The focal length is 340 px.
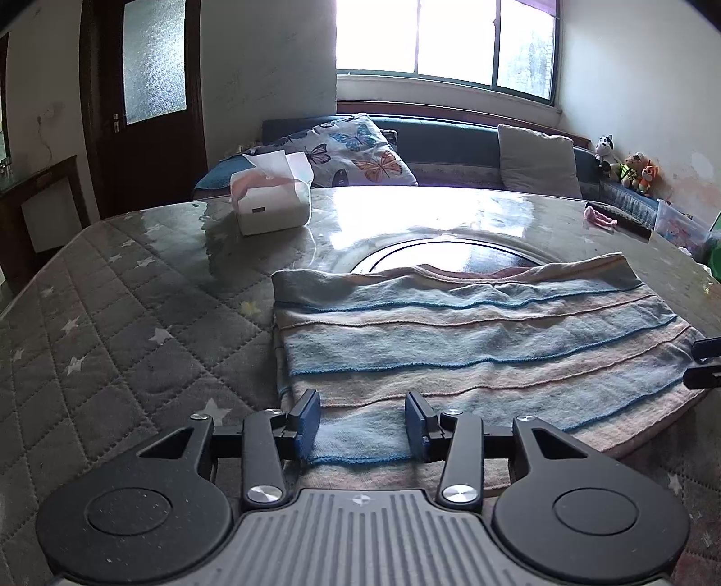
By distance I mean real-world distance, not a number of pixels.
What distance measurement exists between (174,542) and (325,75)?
80.38 inches

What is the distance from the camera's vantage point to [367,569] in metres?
0.042

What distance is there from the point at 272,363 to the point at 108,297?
216mm

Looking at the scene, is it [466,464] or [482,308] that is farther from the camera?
[482,308]

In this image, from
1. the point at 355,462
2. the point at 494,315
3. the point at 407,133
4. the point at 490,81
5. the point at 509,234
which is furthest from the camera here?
the point at 490,81

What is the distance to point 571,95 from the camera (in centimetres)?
206.2

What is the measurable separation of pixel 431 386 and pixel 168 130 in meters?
2.223

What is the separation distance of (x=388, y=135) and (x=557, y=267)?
1568 millimetres

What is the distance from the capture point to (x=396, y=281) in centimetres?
27.0

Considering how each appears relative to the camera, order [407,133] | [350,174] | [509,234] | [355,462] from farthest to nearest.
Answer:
[407,133], [350,174], [509,234], [355,462]

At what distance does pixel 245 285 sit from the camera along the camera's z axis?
0.290 m

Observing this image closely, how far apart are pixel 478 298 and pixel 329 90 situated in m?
1.840

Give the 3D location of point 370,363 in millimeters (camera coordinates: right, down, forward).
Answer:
(4, 27, 196)

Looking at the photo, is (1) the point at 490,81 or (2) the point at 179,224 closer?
(2) the point at 179,224

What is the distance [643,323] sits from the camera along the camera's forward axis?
0.790 feet

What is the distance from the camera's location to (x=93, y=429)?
0.155 meters

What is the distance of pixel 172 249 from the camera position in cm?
35.1

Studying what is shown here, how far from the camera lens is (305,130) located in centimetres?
146.5

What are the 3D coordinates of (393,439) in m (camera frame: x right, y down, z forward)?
(0.014, 0.057, 0.148)

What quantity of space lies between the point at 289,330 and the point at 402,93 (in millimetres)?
2526

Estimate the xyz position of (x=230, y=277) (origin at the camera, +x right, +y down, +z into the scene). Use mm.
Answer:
(-125, -37, 299)

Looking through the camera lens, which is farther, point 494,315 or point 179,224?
point 179,224

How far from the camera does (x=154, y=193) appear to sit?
5.829 feet
